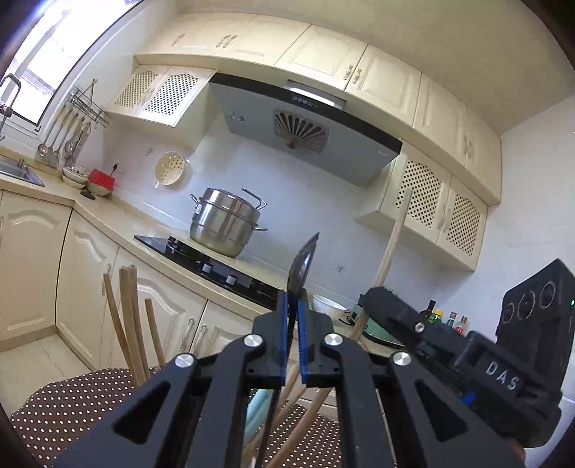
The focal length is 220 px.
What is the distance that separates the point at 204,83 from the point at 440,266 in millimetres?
1791

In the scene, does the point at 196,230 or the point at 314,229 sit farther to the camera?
the point at 314,229

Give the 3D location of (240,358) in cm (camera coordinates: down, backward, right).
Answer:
(4.0, -6.7, -1.7)

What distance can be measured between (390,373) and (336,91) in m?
1.087

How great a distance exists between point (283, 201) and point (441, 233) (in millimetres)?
868

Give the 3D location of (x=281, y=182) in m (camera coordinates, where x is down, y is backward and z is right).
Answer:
(-0.326, -1.216, -0.046)

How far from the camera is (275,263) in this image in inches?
46.82

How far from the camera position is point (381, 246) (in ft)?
3.965

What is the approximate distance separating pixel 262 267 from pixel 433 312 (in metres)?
0.858

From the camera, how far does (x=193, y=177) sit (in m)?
1.211

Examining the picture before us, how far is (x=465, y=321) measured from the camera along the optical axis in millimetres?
789

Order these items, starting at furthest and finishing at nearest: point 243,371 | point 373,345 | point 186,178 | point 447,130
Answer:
point 186,178, point 447,130, point 373,345, point 243,371

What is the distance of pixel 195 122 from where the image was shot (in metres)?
1.056

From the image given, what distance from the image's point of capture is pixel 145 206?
118.9 cm

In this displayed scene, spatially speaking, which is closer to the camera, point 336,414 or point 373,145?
point 336,414

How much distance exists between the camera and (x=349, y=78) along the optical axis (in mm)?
823

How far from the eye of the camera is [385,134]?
29.15 inches

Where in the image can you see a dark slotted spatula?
[304, 262]
